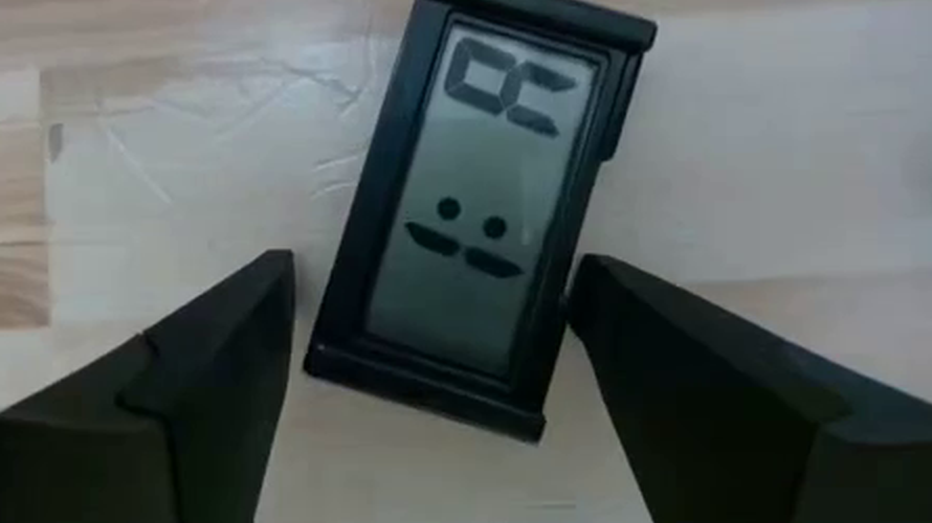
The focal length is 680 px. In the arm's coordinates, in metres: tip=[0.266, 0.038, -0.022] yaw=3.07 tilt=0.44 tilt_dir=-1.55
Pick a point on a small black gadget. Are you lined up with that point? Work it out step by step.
Small black gadget: at (491, 193)
Spot straight below the gripper: (441, 279)
Error right in the image ≈ 0.007 m
Error up in the image ≈ 0.013 m
Image right, in the arm's axes = (cos(yaw), sin(yaw)) = (cos(3.07), sin(3.07)) = (-0.997, 0.072)
Image up, in the arm's axes = (-sin(yaw), cos(yaw)) = (-0.072, -0.997)
Move = error right · image right + error up · image up = 0.007 · (-0.997, 0.072) + 0.013 · (-0.072, -0.997) = (-0.008, -0.012) m
Goal = tip + move = (0.266, 0.038) + (-0.008, -0.012) = (0.258, 0.026) m
Length of the move = √((-0.008)² + (-0.012)²) = 0.014 m
Lined up (within 0.02 m)? 0.014 < 0.02, so yes
